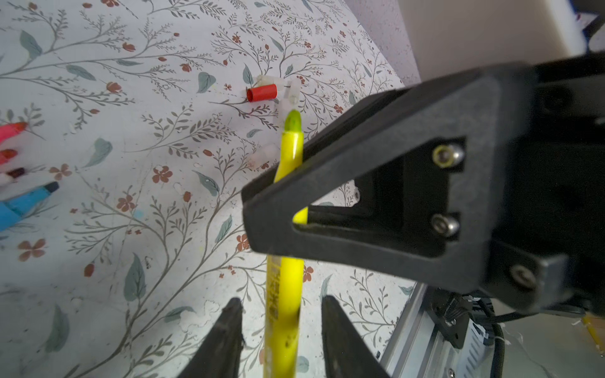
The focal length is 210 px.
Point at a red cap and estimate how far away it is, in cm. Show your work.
Position in the image: (265, 92)
Edges: (246, 96), (277, 90)
Span in pixels = sqrt((277 - 246)^2 + (96 - 90)^2) = 32 px
True span ≈ 4.1 cm
Distance from the camera = focal length * true span / span in pixels = 210 * 4.1 / 32 = 26.9 cm
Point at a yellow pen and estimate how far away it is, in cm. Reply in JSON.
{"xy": [284, 268], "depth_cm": 8.0}
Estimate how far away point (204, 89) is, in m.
0.249
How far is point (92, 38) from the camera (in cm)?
21.1
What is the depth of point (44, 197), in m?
0.149
